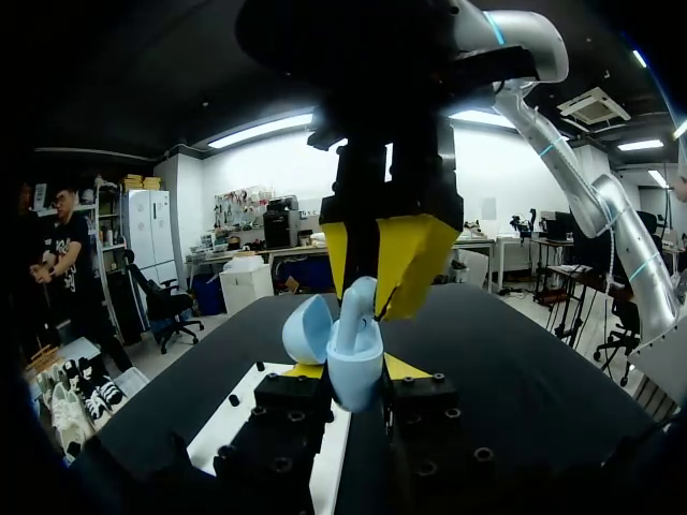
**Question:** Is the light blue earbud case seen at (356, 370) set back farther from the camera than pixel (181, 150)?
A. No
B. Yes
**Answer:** A

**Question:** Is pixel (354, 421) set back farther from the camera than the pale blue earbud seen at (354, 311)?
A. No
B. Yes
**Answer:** B

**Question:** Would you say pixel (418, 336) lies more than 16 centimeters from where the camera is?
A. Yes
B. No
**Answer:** A

